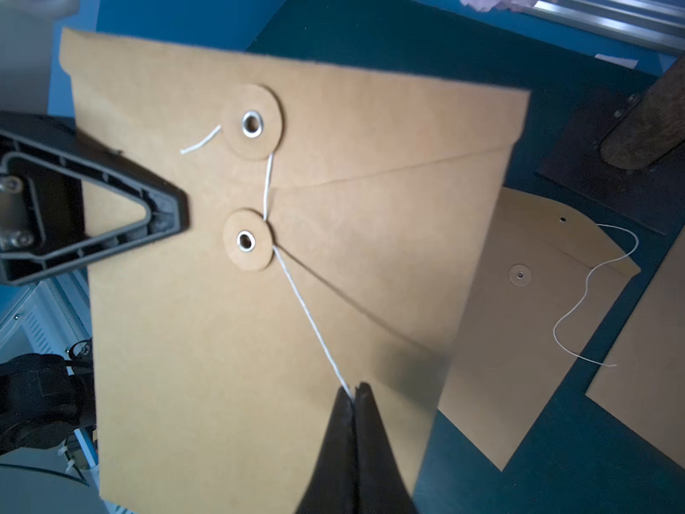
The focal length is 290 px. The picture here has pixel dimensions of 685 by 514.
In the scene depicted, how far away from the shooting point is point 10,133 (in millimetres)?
107

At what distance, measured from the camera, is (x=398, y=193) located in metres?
0.097

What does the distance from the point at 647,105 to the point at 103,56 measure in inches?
16.89

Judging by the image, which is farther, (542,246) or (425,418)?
(542,246)

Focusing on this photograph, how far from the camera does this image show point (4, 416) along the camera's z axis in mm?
312

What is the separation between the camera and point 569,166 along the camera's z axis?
0.351 meters

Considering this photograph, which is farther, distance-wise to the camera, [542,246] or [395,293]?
[542,246]

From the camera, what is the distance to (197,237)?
0.123m

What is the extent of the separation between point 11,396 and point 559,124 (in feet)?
2.297

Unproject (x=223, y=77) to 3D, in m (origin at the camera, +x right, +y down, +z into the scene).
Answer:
(-0.042, -0.060, 0.101)

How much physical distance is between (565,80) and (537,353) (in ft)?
1.134

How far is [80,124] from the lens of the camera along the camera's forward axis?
0.120 meters

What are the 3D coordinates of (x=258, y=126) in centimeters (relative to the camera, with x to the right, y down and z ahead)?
(-3.0, -4.4, 10.2)

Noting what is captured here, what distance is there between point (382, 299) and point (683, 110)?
35.0 cm

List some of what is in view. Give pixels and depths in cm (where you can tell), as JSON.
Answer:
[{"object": "white string", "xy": [306, 312]}, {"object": "rusty trunk", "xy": [684, 84], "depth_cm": 23.2}, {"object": "held bag", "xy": [348, 231], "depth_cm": 10.5}]

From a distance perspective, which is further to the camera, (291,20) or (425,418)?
(291,20)

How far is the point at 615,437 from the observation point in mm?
284

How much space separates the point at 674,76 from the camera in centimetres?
23.7
